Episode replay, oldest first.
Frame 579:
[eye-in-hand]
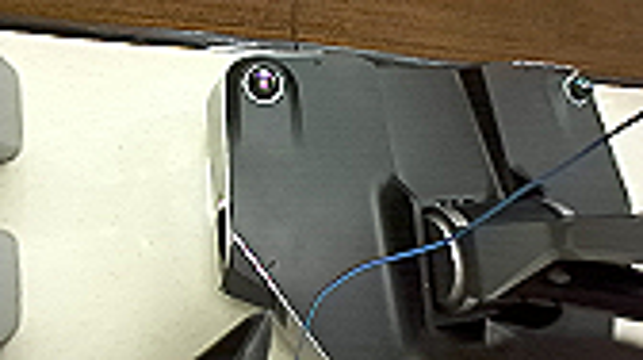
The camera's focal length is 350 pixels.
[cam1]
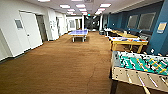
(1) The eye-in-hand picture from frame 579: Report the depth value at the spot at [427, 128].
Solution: Approx. 552 mm
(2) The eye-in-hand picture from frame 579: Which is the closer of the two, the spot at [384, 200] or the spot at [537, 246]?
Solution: The spot at [537, 246]
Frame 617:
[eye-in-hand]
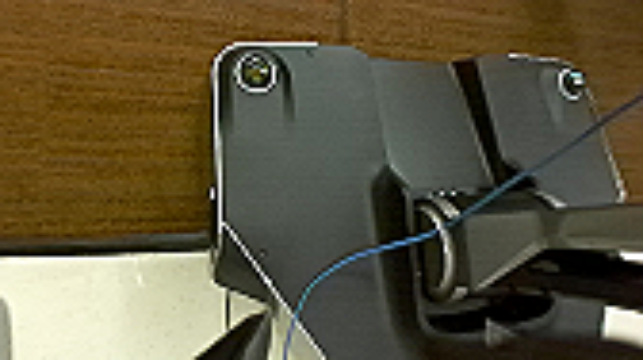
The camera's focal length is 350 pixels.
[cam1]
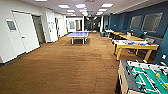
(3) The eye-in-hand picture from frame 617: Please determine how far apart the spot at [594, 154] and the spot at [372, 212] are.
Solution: Approx. 445 mm
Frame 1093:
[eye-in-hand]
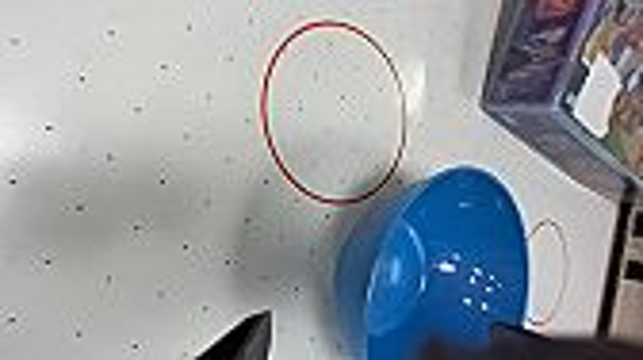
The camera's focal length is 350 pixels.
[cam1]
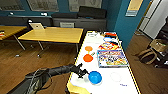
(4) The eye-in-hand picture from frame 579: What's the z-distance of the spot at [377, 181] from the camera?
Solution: Approx. 464 mm
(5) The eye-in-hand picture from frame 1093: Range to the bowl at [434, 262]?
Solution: Approx. 276 mm
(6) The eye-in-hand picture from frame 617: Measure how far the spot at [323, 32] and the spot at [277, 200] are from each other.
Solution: Approx. 528 mm
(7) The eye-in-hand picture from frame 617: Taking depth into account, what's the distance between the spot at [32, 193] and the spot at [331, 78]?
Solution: Approx. 563 mm
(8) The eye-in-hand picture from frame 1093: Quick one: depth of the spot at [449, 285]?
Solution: Approx. 270 mm
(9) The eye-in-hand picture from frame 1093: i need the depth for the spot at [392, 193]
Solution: Approx. 264 mm
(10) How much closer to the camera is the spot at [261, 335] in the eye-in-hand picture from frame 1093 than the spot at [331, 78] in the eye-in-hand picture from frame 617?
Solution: 385 mm
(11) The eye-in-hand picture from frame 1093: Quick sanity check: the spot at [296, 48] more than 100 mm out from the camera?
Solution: Yep
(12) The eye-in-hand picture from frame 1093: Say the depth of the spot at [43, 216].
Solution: Approx. 149 mm
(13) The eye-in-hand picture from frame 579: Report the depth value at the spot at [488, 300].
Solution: Approx. 353 mm
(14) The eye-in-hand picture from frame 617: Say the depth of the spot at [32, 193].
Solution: Approx. 613 mm
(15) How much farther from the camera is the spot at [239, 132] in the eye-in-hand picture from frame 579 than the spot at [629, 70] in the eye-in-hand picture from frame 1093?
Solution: 111 mm
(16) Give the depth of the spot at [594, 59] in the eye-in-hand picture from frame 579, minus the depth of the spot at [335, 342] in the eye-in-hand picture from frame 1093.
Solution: 944 mm
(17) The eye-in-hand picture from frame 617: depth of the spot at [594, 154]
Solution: Approx. 601 mm
